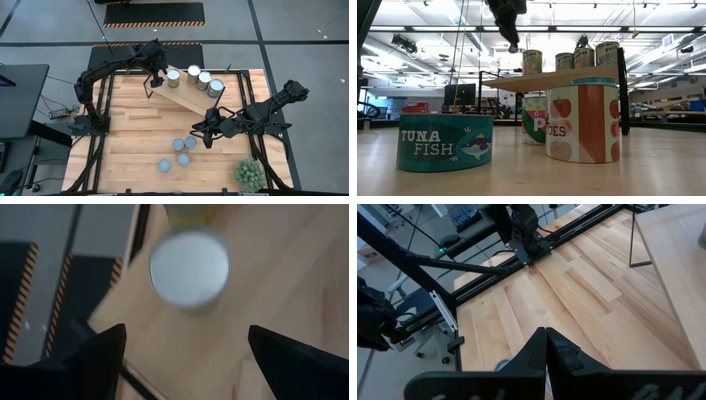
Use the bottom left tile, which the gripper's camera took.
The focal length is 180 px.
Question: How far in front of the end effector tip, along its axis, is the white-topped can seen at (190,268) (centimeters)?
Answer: 4.5 centimeters

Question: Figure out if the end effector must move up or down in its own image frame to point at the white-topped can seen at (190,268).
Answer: up

